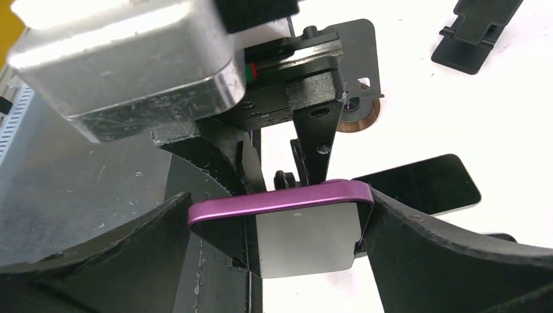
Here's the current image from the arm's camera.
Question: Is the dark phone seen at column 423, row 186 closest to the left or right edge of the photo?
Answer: Right.

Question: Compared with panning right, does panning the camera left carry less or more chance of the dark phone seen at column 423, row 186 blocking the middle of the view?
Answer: Less.

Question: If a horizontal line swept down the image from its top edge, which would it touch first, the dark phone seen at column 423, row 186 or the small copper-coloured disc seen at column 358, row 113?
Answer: The small copper-coloured disc.

